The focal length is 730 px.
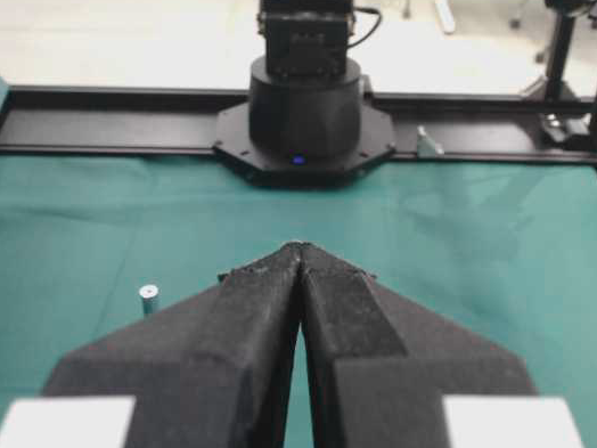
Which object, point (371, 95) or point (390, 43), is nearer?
point (371, 95)

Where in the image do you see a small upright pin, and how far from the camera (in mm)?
(147, 299), 491 mm

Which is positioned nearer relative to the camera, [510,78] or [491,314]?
[491,314]

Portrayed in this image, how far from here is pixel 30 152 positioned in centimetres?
81.6

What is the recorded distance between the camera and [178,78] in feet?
9.81

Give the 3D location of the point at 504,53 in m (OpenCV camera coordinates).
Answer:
(0.944, -0.785, 3.341)

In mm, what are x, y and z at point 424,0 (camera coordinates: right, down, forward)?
(685, -1216, 3965)

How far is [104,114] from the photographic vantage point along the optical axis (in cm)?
92.0

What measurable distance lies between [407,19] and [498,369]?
151.19 inches

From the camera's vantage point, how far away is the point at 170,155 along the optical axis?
0.82 meters

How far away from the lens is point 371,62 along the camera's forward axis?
3200 mm

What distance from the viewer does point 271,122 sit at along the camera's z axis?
0.78 metres

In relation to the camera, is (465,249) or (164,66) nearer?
(465,249)

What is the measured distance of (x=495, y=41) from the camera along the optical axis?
3463 mm

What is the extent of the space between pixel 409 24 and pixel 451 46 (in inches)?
13.28

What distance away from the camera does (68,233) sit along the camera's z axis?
68.7cm

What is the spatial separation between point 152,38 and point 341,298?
11.402ft

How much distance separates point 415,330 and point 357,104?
2.408 feet
